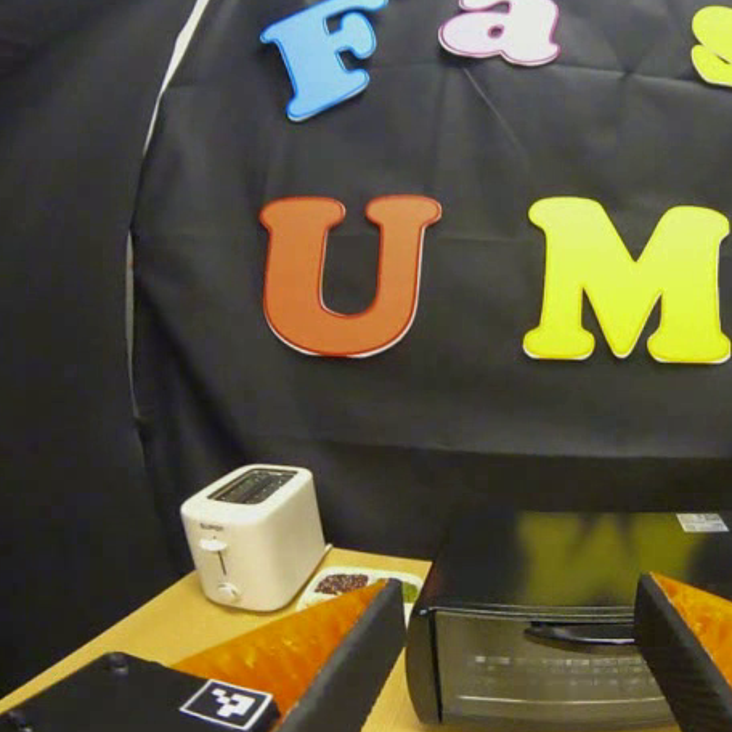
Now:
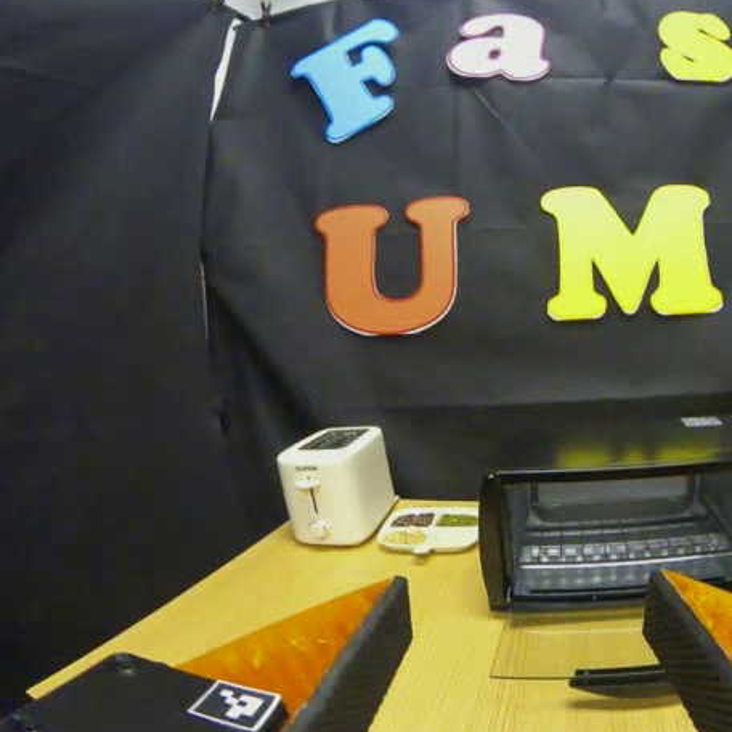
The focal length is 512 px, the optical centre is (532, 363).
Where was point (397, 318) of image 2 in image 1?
[344, 337]
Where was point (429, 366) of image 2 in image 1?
[377, 397]
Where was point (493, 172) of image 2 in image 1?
[477, 171]
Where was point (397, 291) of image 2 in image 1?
[347, 304]
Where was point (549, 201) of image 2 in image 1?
[539, 212]
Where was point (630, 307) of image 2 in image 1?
[621, 349]
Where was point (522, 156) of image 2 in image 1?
[513, 155]
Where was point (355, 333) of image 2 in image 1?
[294, 350]
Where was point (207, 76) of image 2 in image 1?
[169, 39]
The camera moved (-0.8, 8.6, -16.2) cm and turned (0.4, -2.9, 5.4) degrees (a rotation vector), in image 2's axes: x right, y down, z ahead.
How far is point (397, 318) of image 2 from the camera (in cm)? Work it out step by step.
Match in image 1: (344, 337)
Lens distortion: too large to triangulate
Estimated depth ~ 97.3 cm
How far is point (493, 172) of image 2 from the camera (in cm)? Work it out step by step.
Match in image 1: (477, 171)
Lens distortion: too large to triangulate
Estimated depth ~ 97.2 cm
